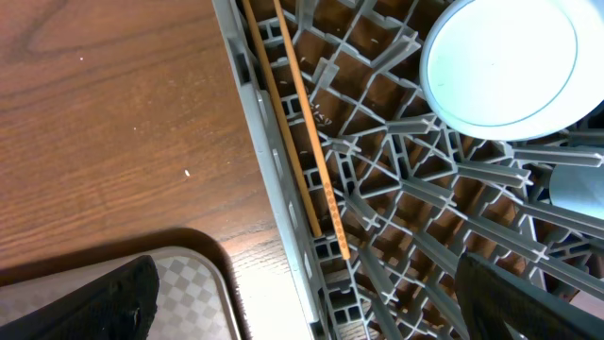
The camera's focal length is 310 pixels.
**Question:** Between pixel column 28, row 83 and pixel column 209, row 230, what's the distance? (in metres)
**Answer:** about 0.214 metres

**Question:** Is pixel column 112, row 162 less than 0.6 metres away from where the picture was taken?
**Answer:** yes

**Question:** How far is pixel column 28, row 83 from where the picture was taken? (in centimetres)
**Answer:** about 28.0 centimetres

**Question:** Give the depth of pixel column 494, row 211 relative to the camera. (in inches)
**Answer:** about 11.4 inches

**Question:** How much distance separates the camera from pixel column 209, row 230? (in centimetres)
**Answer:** about 29.7 centimetres

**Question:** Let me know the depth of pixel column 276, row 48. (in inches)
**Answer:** about 10.6 inches

